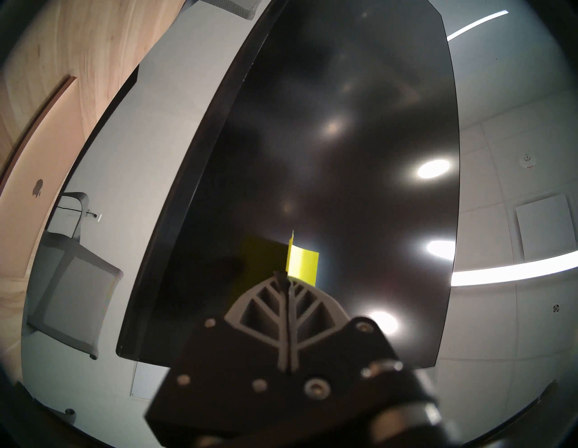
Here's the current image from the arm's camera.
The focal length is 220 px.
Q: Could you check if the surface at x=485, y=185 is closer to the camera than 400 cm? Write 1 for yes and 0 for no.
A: 1
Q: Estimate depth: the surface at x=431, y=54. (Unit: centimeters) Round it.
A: I'd say 33 cm.
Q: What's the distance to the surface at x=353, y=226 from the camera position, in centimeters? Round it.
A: About 20 cm from the camera.
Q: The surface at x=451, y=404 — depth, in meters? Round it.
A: Roughly 1.19 m from the viewpoint.
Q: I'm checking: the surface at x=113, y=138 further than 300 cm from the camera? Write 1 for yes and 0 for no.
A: 0
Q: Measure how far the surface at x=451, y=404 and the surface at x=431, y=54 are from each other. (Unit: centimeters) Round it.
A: approx 209 cm
